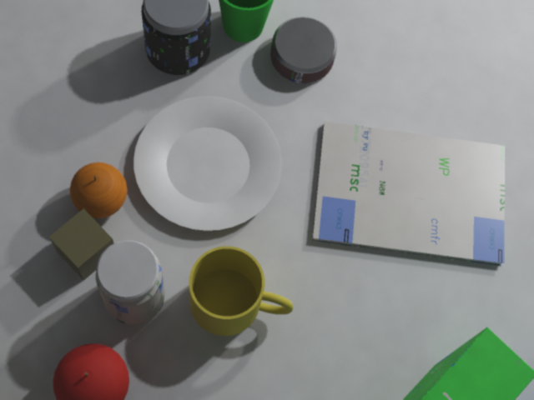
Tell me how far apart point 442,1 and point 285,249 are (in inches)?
16.98

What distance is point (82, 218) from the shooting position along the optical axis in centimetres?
94.6

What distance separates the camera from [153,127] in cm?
103.6

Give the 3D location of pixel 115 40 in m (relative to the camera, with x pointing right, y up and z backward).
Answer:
(-0.199, 0.210, -1.094)

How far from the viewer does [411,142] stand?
1059mm

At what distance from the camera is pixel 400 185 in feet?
3.396

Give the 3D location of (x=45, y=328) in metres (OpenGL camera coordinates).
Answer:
(-0.252, -0.146, -0.946)

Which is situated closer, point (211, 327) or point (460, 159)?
point (211, 327)

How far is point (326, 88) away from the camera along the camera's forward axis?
3.579 ft

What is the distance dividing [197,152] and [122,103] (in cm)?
11.9

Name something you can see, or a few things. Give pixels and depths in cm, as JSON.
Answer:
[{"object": "cube", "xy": [81, 243], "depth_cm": 93.4}, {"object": "mug", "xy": [230, 292], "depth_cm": 97.4}]

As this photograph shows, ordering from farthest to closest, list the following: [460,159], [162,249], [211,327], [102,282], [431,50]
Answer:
[431,50]
[460,159]
[162,249]
[211,327]
[102,282]

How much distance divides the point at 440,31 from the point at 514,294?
0.376m

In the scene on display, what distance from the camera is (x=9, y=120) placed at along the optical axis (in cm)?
104.0

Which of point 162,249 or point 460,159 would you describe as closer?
point 162,249

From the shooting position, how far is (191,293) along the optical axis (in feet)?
2.922

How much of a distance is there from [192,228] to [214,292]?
80 mm

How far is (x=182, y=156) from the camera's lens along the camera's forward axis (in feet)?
3.394
